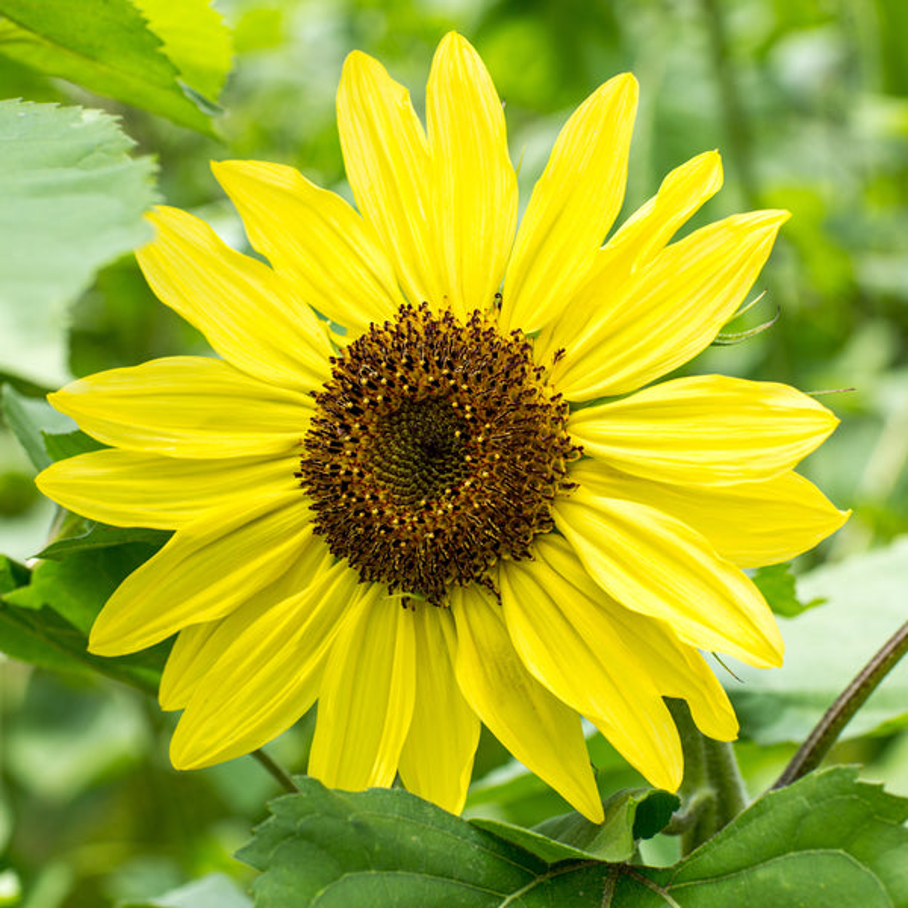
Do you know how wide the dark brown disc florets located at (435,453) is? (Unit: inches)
2.0 inches.
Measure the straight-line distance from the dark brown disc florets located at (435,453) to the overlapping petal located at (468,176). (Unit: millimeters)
55 millimeters.
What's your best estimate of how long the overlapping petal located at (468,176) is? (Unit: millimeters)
47 millimeters.
